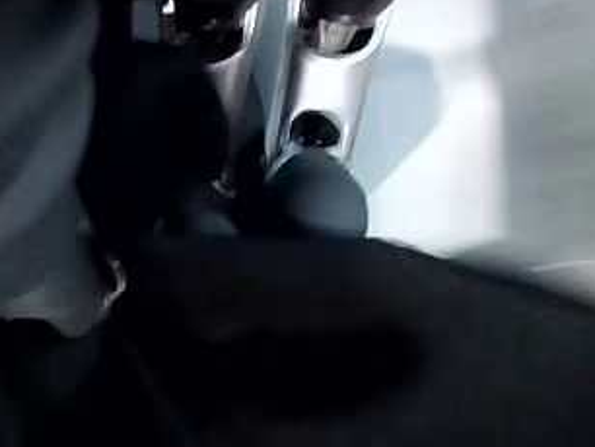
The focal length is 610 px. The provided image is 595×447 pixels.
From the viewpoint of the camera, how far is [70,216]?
0.245ft

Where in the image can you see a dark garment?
(422,389)

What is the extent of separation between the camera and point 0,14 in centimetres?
4.9

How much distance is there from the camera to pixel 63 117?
6.1 centimetres

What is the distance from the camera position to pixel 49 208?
6.8cm
